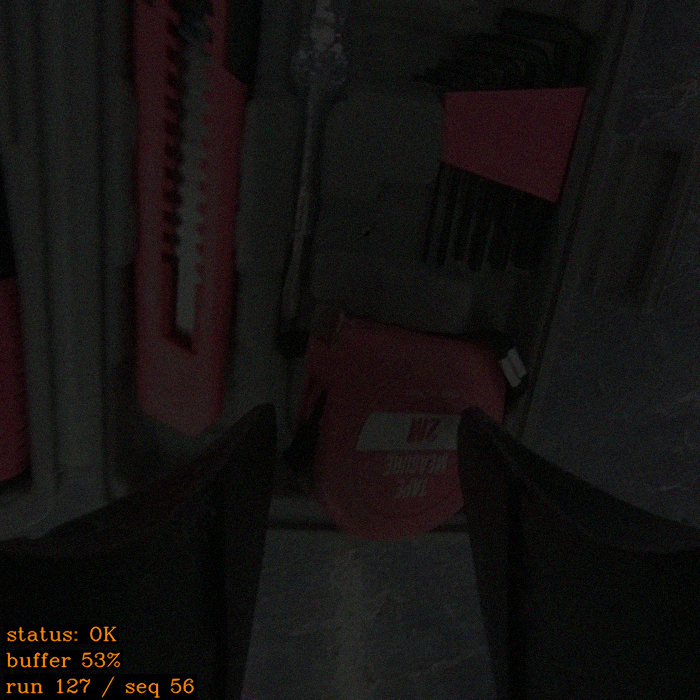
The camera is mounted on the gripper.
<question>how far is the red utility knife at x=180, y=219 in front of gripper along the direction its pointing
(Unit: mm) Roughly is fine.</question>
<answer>32</answer>
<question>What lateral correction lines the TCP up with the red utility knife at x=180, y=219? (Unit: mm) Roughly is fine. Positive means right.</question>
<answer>-44</answer>
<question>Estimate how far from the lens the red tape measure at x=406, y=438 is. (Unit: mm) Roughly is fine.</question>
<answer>147</answer>
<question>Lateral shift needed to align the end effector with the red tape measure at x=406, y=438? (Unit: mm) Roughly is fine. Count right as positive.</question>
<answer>10</answer>
